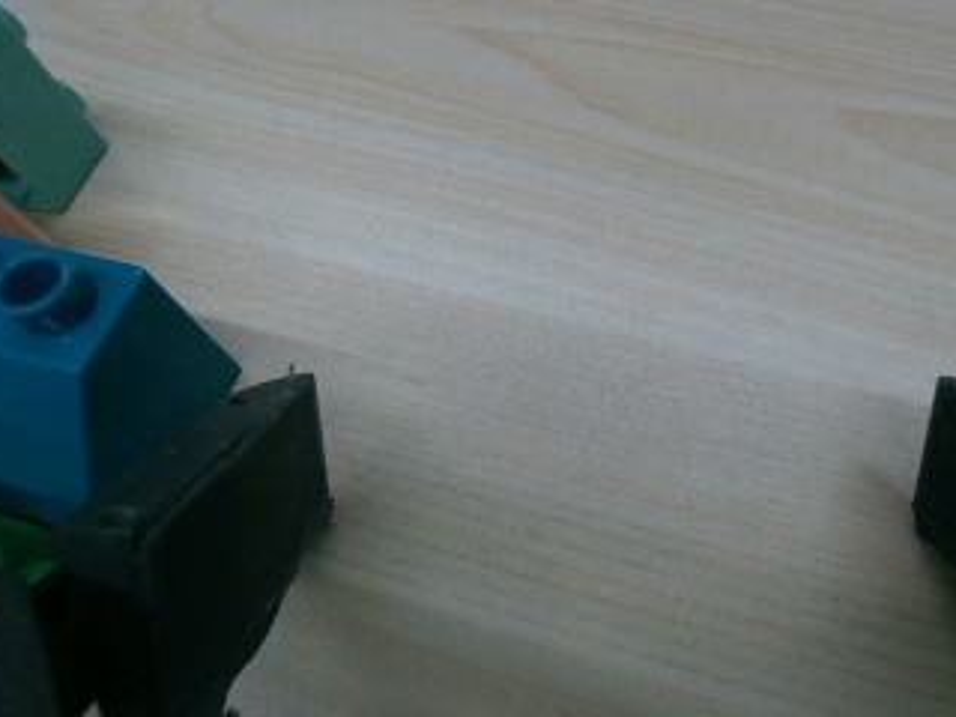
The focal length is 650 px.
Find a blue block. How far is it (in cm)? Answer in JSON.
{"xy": [79, 368], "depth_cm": 7.7}
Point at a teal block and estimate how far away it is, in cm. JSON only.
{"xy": [13, 126], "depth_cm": 11.4}
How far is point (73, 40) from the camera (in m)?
0.150
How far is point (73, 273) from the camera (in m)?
0.079
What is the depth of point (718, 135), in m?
0.135
